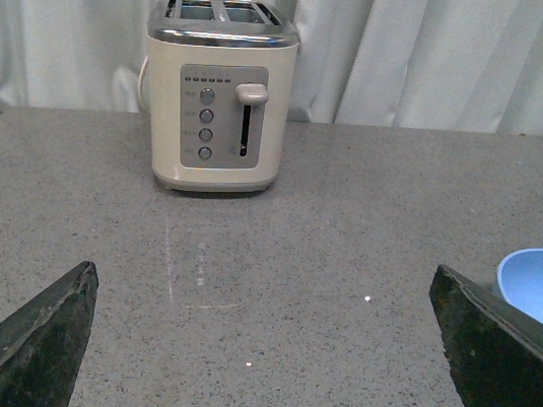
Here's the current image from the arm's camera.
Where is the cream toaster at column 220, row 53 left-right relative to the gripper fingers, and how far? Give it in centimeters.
left 1.1 centimeters
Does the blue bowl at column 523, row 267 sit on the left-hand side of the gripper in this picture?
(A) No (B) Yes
A
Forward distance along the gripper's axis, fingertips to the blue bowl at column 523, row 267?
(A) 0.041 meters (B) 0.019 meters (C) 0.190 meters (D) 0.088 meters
C
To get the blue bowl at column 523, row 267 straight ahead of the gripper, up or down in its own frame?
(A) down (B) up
A
